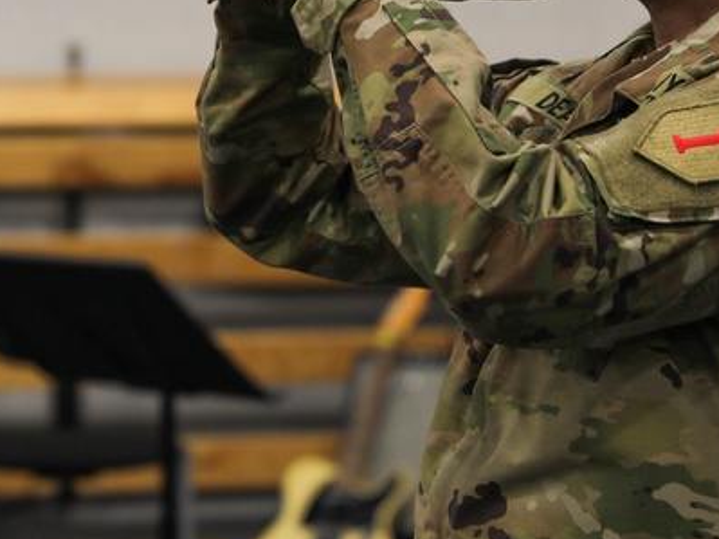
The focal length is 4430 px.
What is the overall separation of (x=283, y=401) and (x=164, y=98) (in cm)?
97

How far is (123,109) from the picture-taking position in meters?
12.2

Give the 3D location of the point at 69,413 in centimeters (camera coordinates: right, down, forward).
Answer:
(-73, 36, 1116)

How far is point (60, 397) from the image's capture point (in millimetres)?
11300

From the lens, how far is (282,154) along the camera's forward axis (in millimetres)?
4436

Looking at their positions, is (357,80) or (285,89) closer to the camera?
(357,80)

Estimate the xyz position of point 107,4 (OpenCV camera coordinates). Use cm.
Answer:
(-74, -78, 1305)

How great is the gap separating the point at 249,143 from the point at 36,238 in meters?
7.94

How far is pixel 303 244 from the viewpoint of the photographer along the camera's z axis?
447 centimetres

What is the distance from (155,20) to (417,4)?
944 centimetres

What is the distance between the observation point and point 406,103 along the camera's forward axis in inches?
142

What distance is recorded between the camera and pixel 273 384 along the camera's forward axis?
1247cm

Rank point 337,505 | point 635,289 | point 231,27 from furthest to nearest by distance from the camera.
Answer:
point 337,505 → point 231,27 → point 635,289

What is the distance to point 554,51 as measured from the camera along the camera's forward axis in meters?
13.1

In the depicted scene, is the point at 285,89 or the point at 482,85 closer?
the point at 482,85

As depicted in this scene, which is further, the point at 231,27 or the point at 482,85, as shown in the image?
the point at 231,27

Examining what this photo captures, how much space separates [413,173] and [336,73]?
238 mm

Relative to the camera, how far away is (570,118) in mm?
4219

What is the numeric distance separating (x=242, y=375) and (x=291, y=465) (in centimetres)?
467

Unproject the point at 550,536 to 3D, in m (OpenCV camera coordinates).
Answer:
(0.17, 0.23, 3.86)

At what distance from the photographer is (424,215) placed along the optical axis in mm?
3567

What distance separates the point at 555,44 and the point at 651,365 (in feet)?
30.6

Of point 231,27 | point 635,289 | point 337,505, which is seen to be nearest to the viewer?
point 635,289
